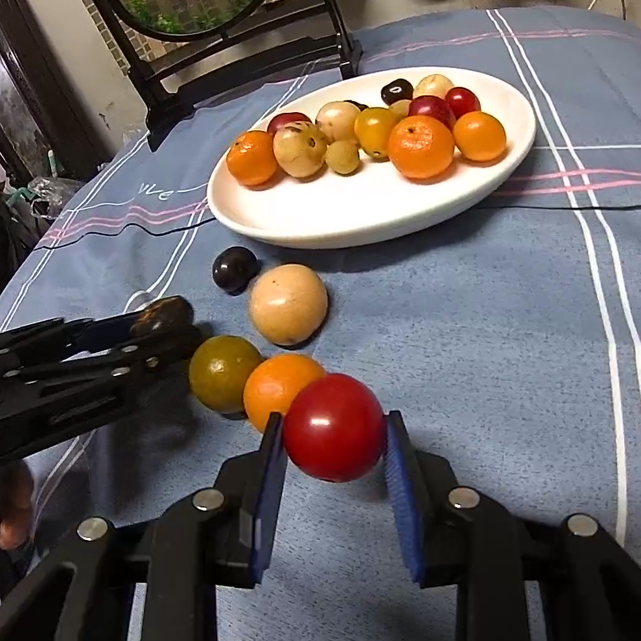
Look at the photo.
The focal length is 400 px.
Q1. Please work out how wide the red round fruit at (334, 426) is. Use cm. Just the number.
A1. 2.9

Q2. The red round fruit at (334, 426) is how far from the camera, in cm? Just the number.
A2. 10.5

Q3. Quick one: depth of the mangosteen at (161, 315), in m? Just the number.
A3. 0.216

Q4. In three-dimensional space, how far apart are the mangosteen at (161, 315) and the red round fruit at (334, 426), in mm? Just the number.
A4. 153

